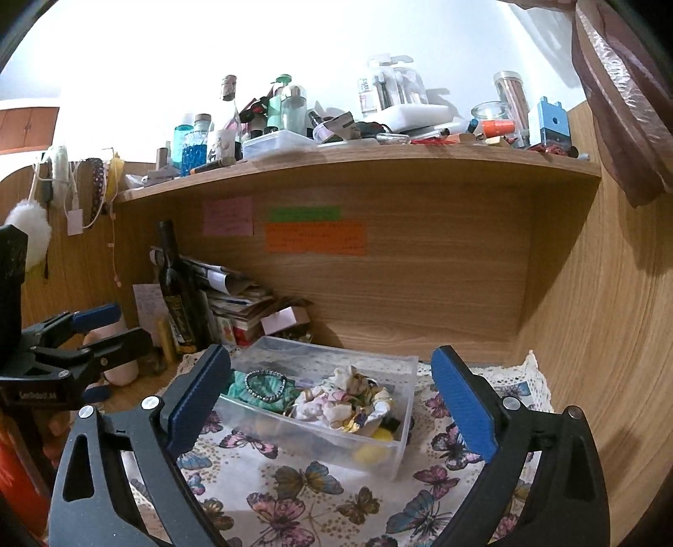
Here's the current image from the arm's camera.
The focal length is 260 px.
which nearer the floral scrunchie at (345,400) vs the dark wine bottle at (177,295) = the floral scrunchie
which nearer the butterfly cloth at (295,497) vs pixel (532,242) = the butterfly cloth at (295,497)
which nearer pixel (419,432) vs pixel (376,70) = pixel (419,432)
